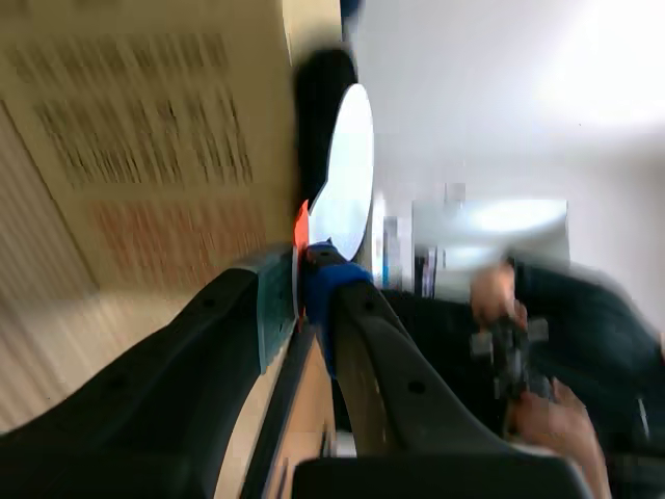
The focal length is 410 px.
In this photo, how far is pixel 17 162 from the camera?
142 mm

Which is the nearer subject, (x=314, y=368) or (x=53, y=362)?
(x=53, y=362)

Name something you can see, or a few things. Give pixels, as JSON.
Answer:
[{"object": "disc", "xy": [348, 177]}]

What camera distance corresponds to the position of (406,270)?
2.598 metres

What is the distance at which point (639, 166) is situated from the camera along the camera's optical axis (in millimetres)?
2243

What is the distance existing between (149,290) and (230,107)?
0.311 ft

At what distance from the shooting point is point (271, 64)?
0.113 meters

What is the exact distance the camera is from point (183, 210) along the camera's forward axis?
14.7cm

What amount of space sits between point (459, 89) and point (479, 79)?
0.336 feet

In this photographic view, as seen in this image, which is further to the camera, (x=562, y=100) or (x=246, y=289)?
(x=562, y=100)

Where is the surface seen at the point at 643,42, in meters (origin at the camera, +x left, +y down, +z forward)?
(-0.993, -0.669, 1.307)

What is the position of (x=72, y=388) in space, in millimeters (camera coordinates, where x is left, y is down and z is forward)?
(113, 60, 169)

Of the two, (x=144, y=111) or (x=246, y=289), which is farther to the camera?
(x=144, y=111)

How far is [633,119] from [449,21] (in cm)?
106.8

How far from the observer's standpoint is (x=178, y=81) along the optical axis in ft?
0.394

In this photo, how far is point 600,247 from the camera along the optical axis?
233.4cm

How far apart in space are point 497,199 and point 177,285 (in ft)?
8.499

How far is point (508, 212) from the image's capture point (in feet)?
8.229
